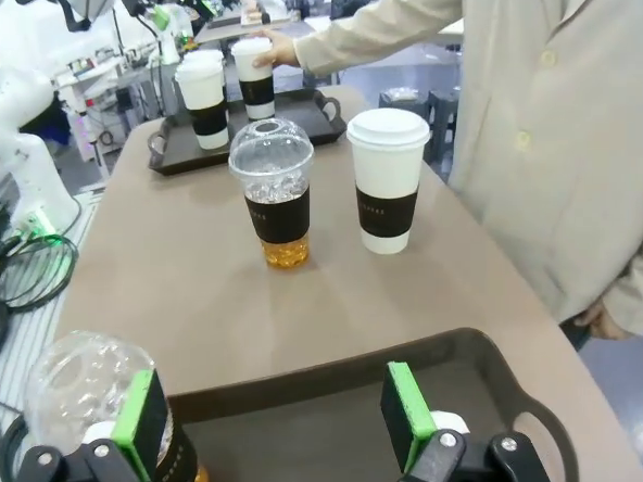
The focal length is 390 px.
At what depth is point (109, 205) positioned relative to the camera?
0.644 meters

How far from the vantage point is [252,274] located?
18.94 inches

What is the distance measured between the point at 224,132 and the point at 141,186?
0.638ft

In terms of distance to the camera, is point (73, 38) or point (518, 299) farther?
point (73, 38)

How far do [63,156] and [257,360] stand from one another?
140.80 inches

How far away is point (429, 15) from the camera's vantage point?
1.899ft

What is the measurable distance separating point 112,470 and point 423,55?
17.156 feet

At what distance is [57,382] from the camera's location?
0.164m

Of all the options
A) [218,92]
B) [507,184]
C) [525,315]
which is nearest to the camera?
[525,315]

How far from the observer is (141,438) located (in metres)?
0.087

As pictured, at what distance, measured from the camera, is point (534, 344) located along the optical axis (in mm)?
365

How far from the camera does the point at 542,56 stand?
393 millimetres

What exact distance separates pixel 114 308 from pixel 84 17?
0.455m

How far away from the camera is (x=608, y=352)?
1250mm

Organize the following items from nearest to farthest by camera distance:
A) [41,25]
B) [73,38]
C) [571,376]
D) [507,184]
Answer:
[571,376] → [507,184] → [41,25] → [73,38]

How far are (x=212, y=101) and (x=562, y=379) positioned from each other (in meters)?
0.706

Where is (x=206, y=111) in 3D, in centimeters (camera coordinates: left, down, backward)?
(21.6, -24.7, -69.9)

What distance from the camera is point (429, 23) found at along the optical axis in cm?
59.6

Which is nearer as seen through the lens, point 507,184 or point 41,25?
point 507,184

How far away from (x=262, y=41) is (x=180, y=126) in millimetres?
283

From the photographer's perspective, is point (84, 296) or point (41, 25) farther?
point (41, 25)

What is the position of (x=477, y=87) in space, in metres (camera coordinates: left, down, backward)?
(-0.228, -0.225, -0.515)

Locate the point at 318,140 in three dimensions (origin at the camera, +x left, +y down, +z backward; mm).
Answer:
(5, -190, -730)
